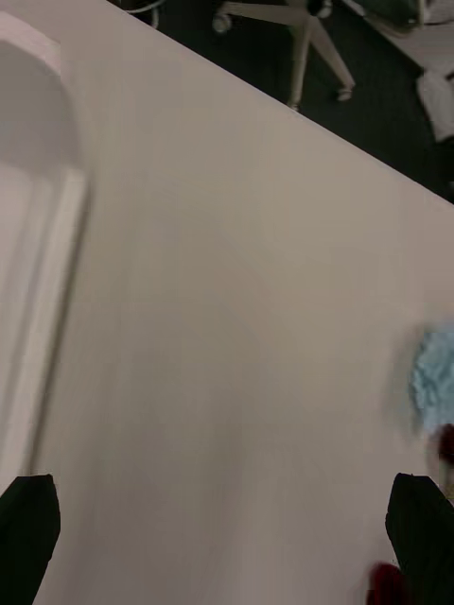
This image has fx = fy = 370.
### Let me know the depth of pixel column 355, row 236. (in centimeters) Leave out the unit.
47.6

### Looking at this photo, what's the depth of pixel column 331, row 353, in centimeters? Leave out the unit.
42.7

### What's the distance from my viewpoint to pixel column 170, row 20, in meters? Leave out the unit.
1.257

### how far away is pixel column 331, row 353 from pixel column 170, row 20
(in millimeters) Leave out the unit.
1357

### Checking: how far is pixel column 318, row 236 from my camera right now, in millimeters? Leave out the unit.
440

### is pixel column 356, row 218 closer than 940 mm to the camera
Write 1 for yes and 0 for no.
1

